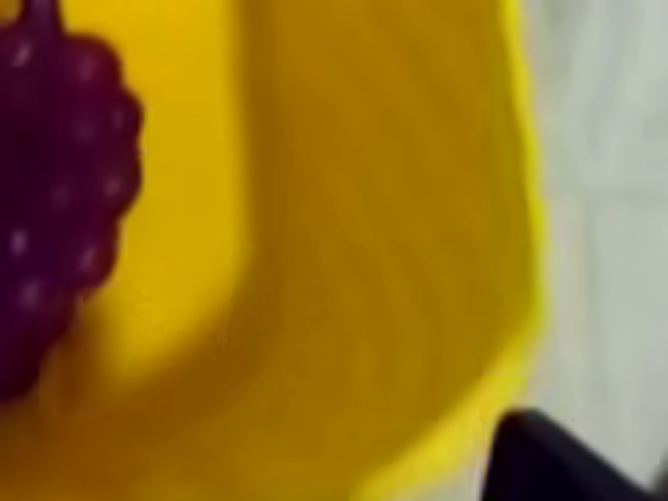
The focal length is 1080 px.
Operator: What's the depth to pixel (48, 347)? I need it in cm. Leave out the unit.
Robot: 27.6
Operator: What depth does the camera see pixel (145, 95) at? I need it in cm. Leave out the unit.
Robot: 30.2
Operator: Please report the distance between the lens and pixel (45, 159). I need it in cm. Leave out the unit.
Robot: 26.2
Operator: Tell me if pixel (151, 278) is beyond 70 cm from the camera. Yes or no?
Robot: no
